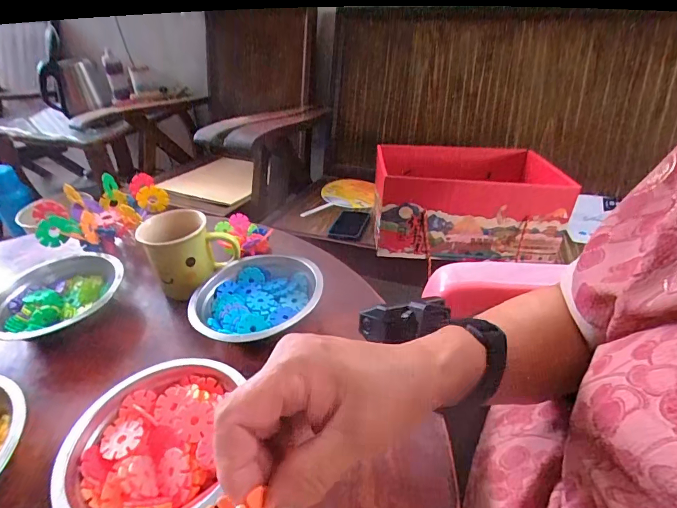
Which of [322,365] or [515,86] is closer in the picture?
[322,365]

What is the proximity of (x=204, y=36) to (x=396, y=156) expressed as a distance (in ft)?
2.667

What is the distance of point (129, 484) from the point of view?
291mm

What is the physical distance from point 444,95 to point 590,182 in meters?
0.451

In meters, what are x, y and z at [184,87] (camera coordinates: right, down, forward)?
(-0.603, -0.654, 1.562)

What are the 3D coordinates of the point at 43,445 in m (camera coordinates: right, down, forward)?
(-0.262, 0.169, 0.354)

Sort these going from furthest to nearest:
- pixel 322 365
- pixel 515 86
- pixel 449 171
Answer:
pixel 515 86
pixel 449 171
pixel 322 365

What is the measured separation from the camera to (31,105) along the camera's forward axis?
1.651 meters

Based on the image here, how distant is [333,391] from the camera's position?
6.88 inches

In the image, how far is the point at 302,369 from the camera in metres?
0.173

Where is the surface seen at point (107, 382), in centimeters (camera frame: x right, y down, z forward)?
(-23.3, 13.0, 40.4)

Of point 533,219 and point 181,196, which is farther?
point 181,196

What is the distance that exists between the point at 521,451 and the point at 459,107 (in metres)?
1.039

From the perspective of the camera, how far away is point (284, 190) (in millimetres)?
1246

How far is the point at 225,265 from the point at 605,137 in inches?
39.83

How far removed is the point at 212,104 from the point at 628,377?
1.506m

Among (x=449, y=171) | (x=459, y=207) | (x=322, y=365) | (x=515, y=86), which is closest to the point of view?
(x=322, y=365)

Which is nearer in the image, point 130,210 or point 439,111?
point 130,210

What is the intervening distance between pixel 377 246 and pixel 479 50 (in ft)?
2.121

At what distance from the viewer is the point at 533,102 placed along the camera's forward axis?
1044 mm

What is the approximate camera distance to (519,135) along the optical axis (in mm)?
1149

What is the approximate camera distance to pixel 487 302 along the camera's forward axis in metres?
0.457

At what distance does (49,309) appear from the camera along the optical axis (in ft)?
1.501
